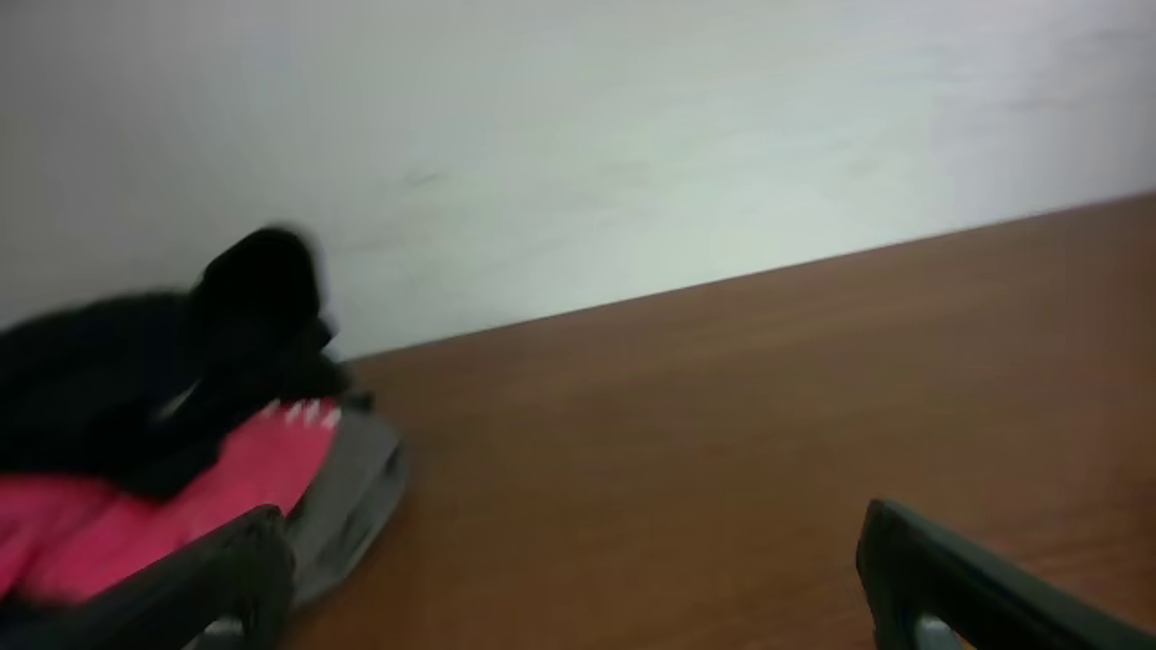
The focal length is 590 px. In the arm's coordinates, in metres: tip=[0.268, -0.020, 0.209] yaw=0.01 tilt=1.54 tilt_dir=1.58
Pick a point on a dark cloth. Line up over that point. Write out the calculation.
Dark cloth: at (138, 372)
Spot straight below the gripper: below the image
Offset right in the image ≈ -0.236 m
Offset up in the image ≈ 0.185 m
Image right, in the arm's axes = (cos(yaw), sin(yaw)) = (cos(0.01), sin(0.01)) = (1.000, 0.010)
Image up, in the arm's axes = (-sin(yaw), cos(yaw)) = (-0.010, 1.000)
Move = offset right × image right + offset up × image up = -0.236 × (1.000, 0.010) + 0.185 × (-0.010, 1.000) = (-0.238, 0.183) m
New position = tip + move = (0.268, -0.020) + (-0.238, 0.183) = (0.030, 0.163) m
Length of the move = √((-0.238)² + 0.183²) = 0.300 m
Already lined up (within 0.02 m)? 0.300 ≥ 0.02, so no
